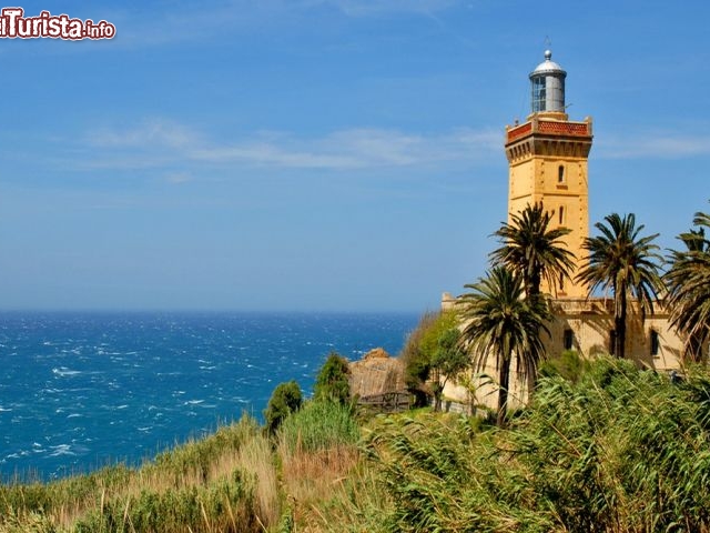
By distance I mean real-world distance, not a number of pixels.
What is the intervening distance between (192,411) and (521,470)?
58.8 meters

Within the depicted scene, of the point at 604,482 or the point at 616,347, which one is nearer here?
the point at 604,482

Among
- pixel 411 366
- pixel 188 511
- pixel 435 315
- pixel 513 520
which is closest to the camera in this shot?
pixel 513 520

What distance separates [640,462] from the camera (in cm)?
1078

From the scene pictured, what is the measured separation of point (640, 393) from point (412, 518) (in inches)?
158

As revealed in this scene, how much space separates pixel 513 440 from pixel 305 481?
7722 millimetres

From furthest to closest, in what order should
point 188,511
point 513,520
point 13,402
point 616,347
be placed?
point 13,402 → point 616,347 → point 188,511 → point 513,520

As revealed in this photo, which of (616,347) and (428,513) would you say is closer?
(428,513)

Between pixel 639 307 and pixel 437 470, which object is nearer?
pixel 437 470

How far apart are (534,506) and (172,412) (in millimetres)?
59070

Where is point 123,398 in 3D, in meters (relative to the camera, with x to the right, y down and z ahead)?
(-22.03, 12.52, 74.94)

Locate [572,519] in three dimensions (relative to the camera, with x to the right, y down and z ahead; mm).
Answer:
(3040, 3520, 11026)

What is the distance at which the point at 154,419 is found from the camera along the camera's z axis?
63647mm

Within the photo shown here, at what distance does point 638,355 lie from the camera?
125 ft

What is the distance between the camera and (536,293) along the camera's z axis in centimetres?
3447

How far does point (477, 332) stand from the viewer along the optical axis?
32.8m

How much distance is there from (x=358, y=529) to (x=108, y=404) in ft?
206

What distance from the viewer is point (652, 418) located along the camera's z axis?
1097 cm

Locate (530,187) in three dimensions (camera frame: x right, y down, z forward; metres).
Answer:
(9.25, -4.17, 41.58)

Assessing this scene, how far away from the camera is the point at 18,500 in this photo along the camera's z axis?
21.1 meters

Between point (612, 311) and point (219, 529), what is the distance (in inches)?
1057

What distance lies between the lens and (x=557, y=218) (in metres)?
41.7

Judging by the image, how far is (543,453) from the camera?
11.6 meters
